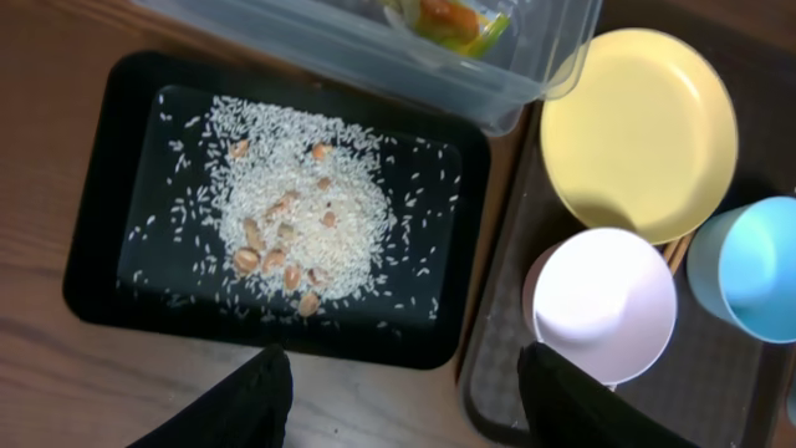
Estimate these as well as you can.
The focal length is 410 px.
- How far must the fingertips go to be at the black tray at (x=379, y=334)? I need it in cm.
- 24 cm
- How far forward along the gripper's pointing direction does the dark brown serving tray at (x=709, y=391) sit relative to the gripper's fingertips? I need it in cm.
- 19 cm
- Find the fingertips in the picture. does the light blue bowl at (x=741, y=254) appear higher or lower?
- higher
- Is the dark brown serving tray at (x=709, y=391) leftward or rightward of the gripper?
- right
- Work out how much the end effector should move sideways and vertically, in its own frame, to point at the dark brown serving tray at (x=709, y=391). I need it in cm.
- 28 cm right, 23 cm down
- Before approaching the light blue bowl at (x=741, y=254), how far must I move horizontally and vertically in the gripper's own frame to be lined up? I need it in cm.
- 32 cm right, 12 cm down
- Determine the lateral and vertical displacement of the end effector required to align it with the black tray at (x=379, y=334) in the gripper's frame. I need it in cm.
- 2 cm left, 15 cm down
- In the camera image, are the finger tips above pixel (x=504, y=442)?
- yes
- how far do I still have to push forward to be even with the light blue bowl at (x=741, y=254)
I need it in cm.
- 25 cm
